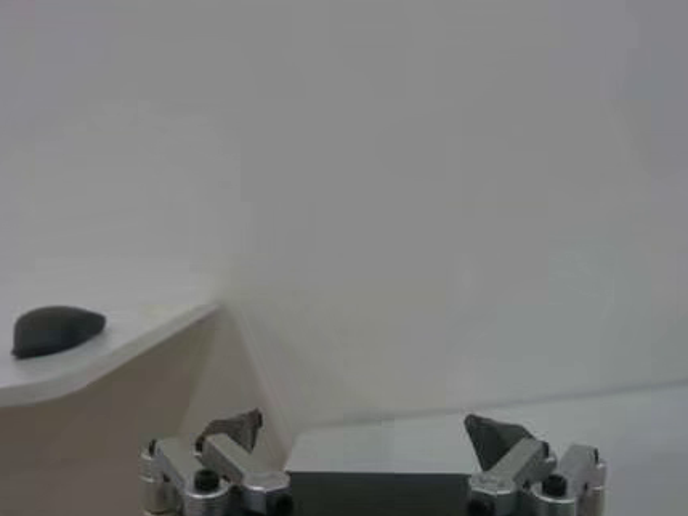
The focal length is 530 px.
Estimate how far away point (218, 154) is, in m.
0.67
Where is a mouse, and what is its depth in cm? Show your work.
Pixel: (56, 329)
Endpoints: (14, 336), (105, 321)
Size in the image = √((105 − 14)² + (336 − 321)²) = 92 px
Real size ≈ 8.8 cm
Depth = focal length × real size / size in the image = 530 × 8.8 / 92 = 50.7 cm
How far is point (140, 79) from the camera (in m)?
0.65
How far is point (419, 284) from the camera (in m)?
0.68
